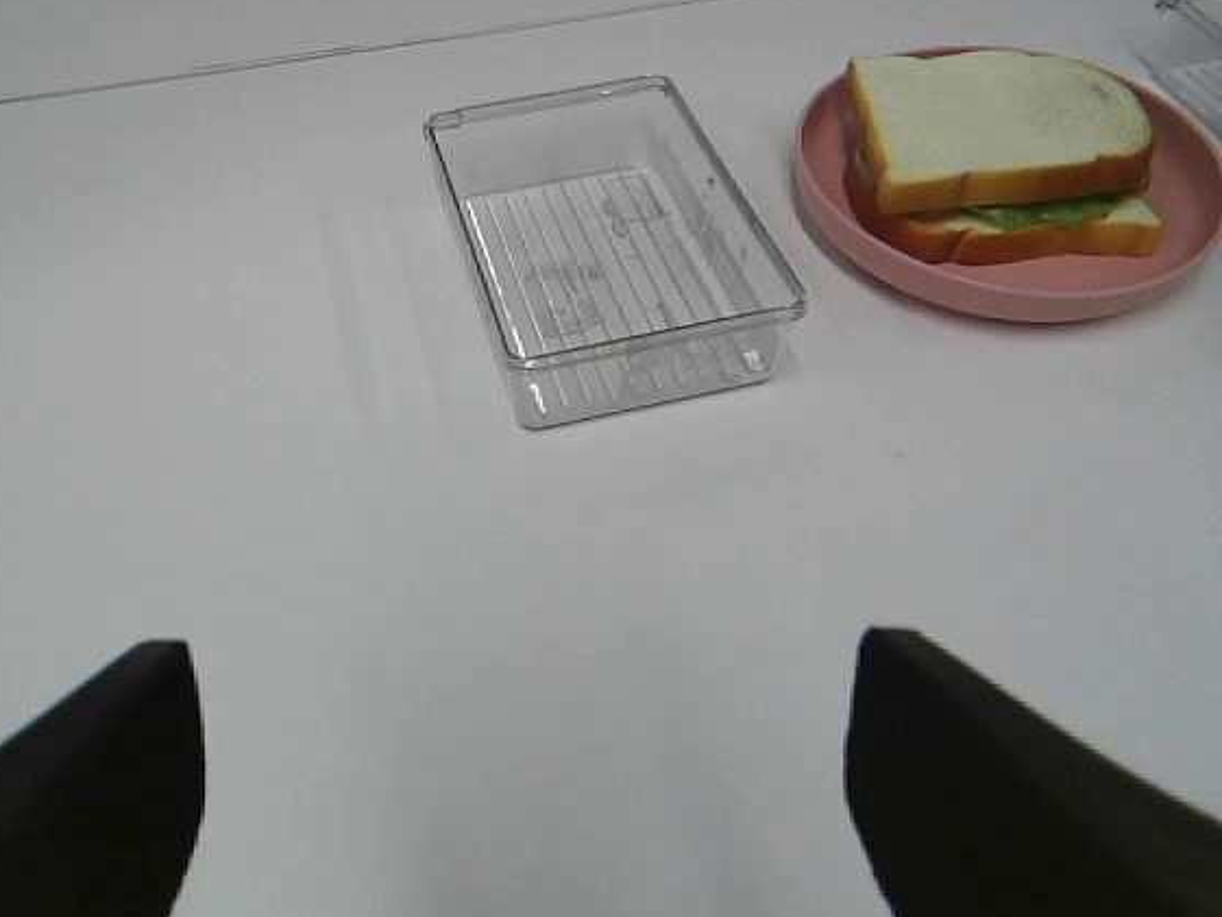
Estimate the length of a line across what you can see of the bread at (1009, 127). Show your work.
Real span ≈ 13.6 cm
Endpoints: (864, 136), (1149, 120)
Span in the image = √((1149 - 864)² + (136 - 120)²) = 285 px
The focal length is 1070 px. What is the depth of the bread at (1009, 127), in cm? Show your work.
Depth = focal length × real span / span in the image = 1070 × 13.6 / 285 = 51.1 cm
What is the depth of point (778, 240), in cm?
56.0
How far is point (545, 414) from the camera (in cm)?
47.3
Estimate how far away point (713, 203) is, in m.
0.529
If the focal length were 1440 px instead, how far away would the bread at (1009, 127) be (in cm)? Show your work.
Depth = focal length × real span / span in the image = 1440 × 13.6 / 285 = 68.7 cm
